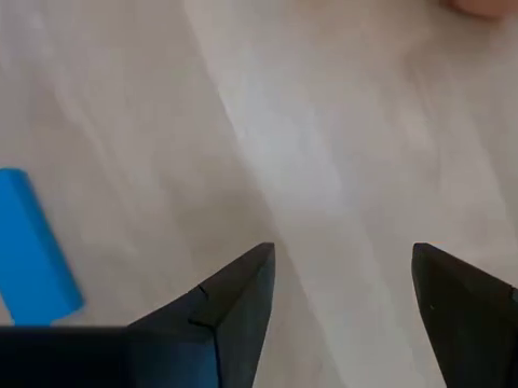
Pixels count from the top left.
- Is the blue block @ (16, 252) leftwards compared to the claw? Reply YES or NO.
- YES
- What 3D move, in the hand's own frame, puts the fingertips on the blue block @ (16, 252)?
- left by 14.9 cm / down by 2.6 cm / forward by 4.7 cm
